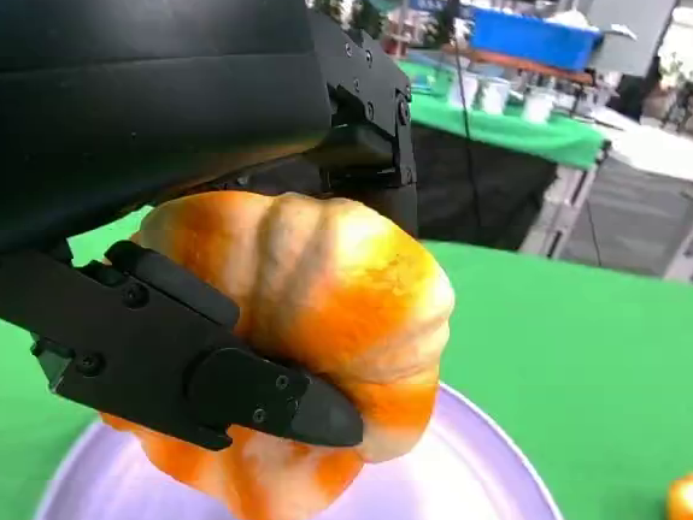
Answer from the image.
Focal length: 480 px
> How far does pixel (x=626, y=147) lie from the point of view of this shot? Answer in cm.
Roughly 102.2 centimetres.
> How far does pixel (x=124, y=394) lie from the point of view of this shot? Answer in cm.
Roughly 7.8 centimetres.
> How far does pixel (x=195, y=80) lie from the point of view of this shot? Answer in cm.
Roughly 6.7 centimetres.
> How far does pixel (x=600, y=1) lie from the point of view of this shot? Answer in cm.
Roughly 127.2 centimetres.
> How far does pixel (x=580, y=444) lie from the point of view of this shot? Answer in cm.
Roughly 26.6 centimetres.
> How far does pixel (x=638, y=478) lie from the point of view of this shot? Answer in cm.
Roughly 25.1 centimetres.
